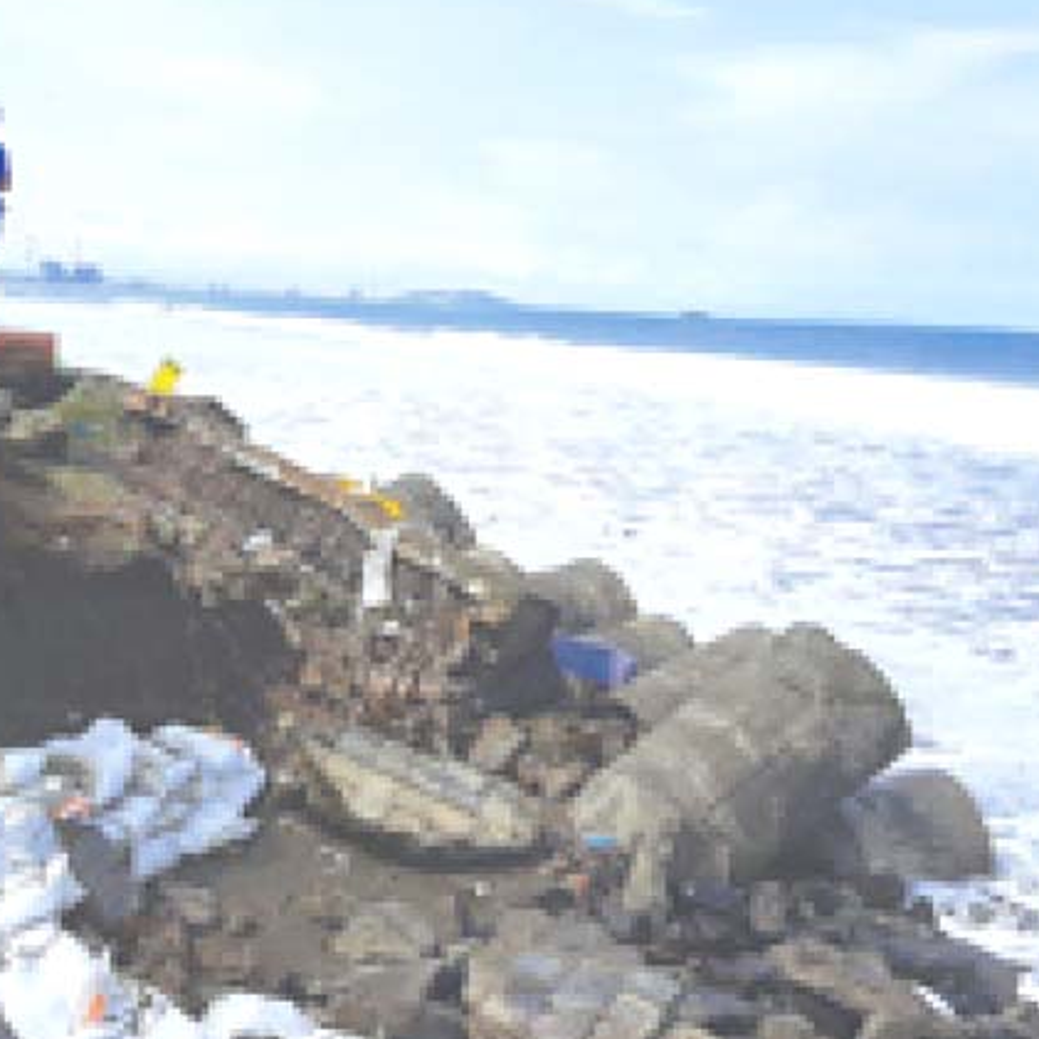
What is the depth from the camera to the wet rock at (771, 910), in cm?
746.1
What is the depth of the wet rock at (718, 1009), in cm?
596.7
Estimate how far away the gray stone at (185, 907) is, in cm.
609.4
